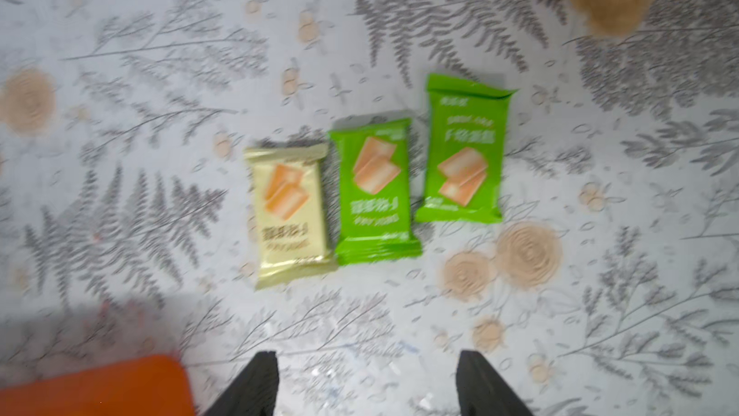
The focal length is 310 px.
Prompt: How far in the gripper's pointing direction does the pale yellow packet at (289,213) lie beyond the fingertips in mm? Roughly is fine. Answer in JSON.
Response: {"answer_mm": 107}

Prompt: What side-to-side motion aligns the claw with the pale yellow packet at (289,213) in mm? Roughly is fine. Answer in JSON. Count right as positive.
Response: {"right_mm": -51}

